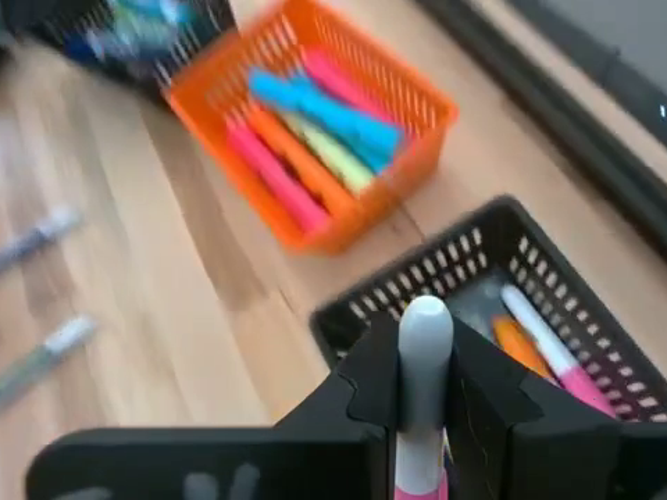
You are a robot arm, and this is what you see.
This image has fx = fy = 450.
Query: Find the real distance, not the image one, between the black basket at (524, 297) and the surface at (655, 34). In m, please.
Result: 1.369 metres
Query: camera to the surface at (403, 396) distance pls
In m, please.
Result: 0.087 metres
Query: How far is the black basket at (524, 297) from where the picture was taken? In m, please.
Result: 0.224 metres
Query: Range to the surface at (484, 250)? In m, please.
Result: 0.224 metres
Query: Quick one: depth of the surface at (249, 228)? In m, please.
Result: 0.305 metres
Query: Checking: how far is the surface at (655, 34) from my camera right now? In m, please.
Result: 1.158 metres
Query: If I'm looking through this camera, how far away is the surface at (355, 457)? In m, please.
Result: 0.036 metres
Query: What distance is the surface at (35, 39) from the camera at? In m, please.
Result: 0.378 metres
